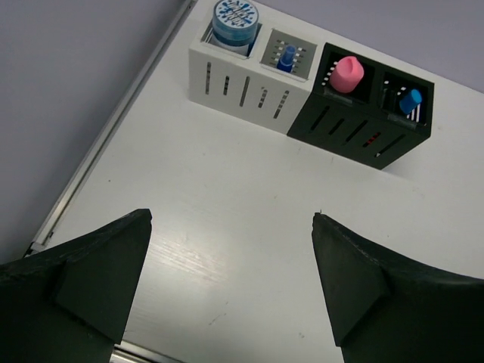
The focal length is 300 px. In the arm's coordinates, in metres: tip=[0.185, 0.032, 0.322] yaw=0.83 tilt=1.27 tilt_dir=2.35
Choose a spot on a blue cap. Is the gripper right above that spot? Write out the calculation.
Blue cap: at (412, 100)
Where the gripper would land: (202, 274)
Gap right in the picture ≈ 0.299 m
Gap up in the picture ≈ 0.253 m
Picture right, in the arm's axes = (cos(yaw), sin(yaw)) = (cos(0.83), sin(0.83)) = (0.675, 0.738)
Picture up, in the arm's axes = (-sin(yaw), cos(yaw)) = (-0.738, 0.675)
Move = gap right * picture right + gap up * picture up = 0.299 * (0.675, 0.738) + 0.253 * (-0.738, 0.675) = (0.015, 0.391) m
Goal = tip + move = (0.185, 0.032) + (0.015, 0.391) = (0.200, 0.423) m
Distance to move = sqrt(0.015^2 + 0.391^2) = 0.391 m
Lined up (within 0.02 m)? 0.391 >= 0.02, so no
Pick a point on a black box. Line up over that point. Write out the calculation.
Black box: at (360, 125)
Where the gripper would land: (202, 274)
Gap right in the picture ≈ 0.223 m
Gap up in the picture ≈ 0.218 m
Picture right, in the arm's axes = (cos(yaw), sin(yaw)) = (cos(0.83), sin(0.83)) = (0.675, 0.738)
Picture up, in the arm's axes = (-sin(yaw), cos(yaw)) = (-0.738, 0.675)
Move = gap right * picture right + gap up * picture up = 0.223 * (0.675, 0.738) + 0.218 * (-0.738, 0.675) = (-0.010, 0.312) m
Goal = tip + move = (0.185, 0.032) + (-0.010, 0.312) = (0.175, 0.344) m
Distance to move = sqrt((-0.010)^2 + 0.312^2) = 0.312 m
Lined up already (within 0.02 m)? 0.312 >= 0.02, so no
